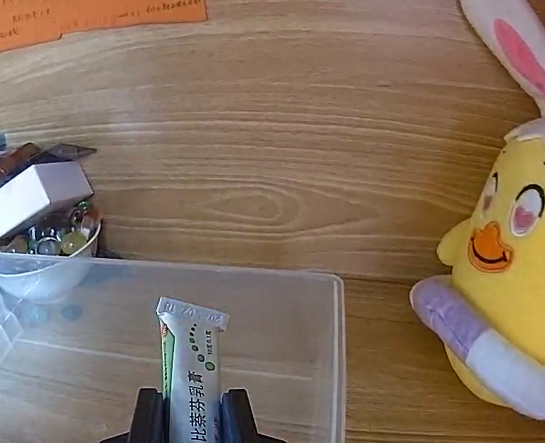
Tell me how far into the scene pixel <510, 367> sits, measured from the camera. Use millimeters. I'd estimate 191 millimeters.
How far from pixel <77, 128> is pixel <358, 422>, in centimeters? Somewhere around 31.6 centimeters.
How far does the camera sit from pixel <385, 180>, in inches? Roughly 13.3 inches from the viewpoint.
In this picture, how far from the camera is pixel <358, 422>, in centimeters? The camera is 24.8 centimeters from pixel <358, 422>.
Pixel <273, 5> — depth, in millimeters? Roughly 287 millimeters.
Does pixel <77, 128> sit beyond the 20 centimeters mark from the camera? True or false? true
